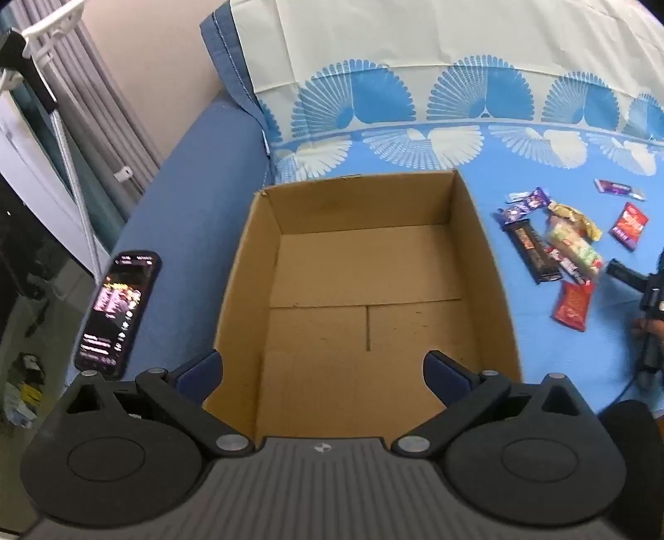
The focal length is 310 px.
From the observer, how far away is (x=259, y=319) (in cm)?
37.9

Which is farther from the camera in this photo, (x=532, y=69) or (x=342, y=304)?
(x=532, y=69)

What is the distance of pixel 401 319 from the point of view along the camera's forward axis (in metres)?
0.373

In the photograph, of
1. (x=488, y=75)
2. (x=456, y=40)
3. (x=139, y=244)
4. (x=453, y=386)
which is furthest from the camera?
(x=488, y=75)

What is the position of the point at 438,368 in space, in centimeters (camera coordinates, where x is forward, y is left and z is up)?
(11.7, -4.7, -3.7)

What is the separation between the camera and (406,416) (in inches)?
12.00

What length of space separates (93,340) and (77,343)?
0.097 feet

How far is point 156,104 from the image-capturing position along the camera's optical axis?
750 millimetres

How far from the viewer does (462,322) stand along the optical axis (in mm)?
348

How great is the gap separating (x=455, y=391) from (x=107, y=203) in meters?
0.895

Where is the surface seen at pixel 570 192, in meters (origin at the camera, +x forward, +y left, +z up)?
(0.443, -0.479, 0.165)

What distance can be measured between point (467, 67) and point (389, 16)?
192mm

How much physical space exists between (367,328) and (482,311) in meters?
0.141

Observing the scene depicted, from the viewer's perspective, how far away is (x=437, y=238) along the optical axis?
0.428m

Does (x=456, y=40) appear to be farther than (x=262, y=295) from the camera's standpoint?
Yes

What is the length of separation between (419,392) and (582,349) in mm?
248

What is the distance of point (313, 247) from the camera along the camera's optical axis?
0.463 m

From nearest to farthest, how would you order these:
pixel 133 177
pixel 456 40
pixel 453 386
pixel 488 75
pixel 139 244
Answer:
pixel 453 386 → pixel 139 244 → pixel 456 40 → pixel 488 75 → pixel 133 177

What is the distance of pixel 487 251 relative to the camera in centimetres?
29.5

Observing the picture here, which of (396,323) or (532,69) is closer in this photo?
(396,323)

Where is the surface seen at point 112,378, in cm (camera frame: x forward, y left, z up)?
(24.6, 21.5, -10.2)

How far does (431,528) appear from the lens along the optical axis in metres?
0.035

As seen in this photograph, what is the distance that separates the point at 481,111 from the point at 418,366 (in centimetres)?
57.2
